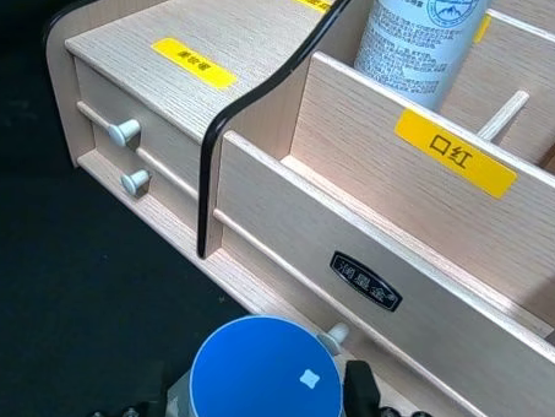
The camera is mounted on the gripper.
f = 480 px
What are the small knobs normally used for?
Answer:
Pulling drawers open
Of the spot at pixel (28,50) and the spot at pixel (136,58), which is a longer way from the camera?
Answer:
the spot at pixel (28,50)
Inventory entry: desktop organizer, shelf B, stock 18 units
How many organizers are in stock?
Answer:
18 units
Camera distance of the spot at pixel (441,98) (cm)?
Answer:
about 22.6 cm
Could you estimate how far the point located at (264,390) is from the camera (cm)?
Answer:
about 16.4 cm
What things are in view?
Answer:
Wooden organizer, drawers, yellow labels, blue round object, printed bottle or can
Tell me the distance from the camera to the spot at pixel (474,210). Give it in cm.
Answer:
about 20.5 cm
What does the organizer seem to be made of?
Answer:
Wood or wood-look board
